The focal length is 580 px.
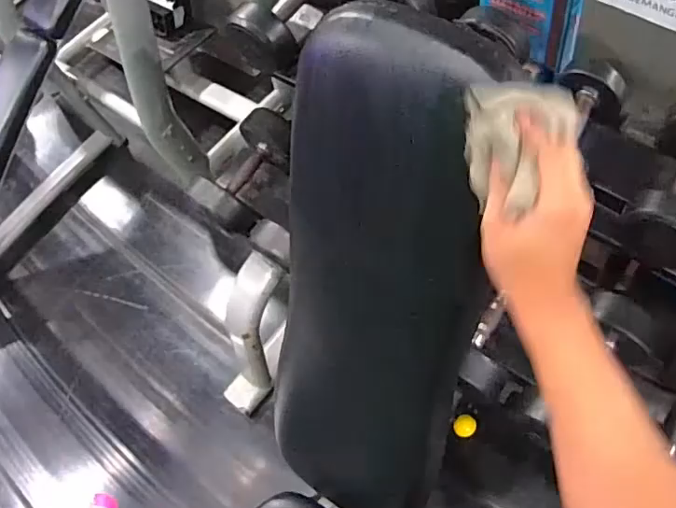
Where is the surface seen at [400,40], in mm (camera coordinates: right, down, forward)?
(48, -166, 425)

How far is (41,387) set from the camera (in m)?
1.795

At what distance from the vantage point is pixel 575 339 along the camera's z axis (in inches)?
15.15

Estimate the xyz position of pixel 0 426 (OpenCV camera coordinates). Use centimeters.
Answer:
(-116.4, 63.6, 169.5)

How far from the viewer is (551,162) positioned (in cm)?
37.6

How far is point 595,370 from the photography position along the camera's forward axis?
37.7cm

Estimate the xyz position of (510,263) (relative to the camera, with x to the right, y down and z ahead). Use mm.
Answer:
(122, 9, 397)

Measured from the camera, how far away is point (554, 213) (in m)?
0.374

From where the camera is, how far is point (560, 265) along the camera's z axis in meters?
0.381

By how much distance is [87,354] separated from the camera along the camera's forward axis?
6.046 ft

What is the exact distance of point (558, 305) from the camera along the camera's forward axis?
38.7 centimetres

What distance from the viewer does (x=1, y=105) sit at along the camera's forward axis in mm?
1762
